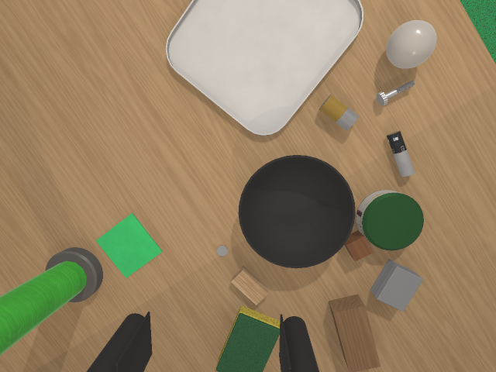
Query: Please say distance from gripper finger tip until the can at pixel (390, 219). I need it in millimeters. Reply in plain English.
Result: I estimate 328 mm.
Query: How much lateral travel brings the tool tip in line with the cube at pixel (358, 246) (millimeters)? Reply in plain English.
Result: From here, 173 mm to the right.
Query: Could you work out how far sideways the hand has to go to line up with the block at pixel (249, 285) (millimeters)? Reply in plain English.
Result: 15 mm to the right, approximately.
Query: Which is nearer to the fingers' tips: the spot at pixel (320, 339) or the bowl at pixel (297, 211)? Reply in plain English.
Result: closer: the bowl at pixel (297, 211)
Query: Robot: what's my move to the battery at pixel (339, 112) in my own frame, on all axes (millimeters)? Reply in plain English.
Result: To get to the battery at pixel (339, 112): 138 mm to the right, 138 mm up and 266 mm forward.
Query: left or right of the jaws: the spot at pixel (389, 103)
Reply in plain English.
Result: Right, no doubt.
